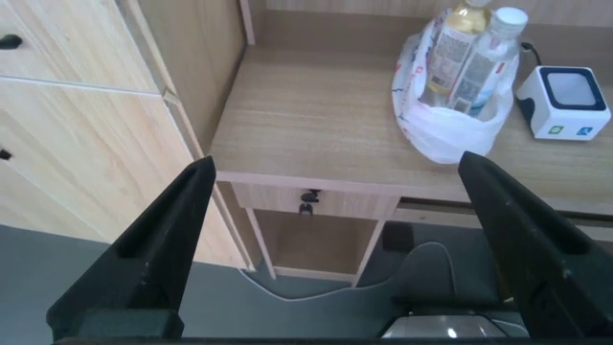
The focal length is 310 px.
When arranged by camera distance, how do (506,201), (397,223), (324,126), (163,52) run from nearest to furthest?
(506,201)
(163,52)
(324,126)
(397,223)

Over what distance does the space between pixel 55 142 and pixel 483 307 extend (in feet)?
4.16

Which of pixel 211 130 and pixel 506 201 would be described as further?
pixel 211 130

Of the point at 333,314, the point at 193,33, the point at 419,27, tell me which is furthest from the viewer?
the point at 333,314

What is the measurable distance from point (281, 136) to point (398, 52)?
1.112ft

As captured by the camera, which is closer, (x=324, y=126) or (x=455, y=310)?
(x=324, y=126)

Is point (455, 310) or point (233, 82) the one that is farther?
point (455, 310)

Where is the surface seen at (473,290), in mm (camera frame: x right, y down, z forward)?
(588, 383, 1096)

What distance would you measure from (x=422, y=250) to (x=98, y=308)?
1228mm

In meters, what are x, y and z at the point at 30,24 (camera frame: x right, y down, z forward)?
(-0.321, -0.183, 0.374)

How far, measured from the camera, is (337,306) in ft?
3.52

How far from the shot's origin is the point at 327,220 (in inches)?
43.71

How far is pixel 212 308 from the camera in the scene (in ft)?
3.53

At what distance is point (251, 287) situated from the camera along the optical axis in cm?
111.0

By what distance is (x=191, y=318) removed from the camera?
105.9cm

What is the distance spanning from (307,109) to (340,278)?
26.93 inches

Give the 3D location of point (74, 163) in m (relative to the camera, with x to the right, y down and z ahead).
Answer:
(-0.460, -0.034, 0.637)

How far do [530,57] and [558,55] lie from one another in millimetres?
66

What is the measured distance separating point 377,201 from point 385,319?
666 millimetres

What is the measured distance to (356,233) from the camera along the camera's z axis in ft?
3.50

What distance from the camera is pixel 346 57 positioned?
2.162 feet

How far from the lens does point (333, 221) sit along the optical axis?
111.1cm

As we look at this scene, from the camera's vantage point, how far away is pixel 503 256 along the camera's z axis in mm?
102
